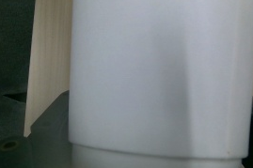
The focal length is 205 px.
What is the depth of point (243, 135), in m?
0.071
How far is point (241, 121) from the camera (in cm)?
7.0
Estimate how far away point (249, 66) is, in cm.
7.1
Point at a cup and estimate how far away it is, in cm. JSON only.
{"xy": [159, 69], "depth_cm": 6.3}
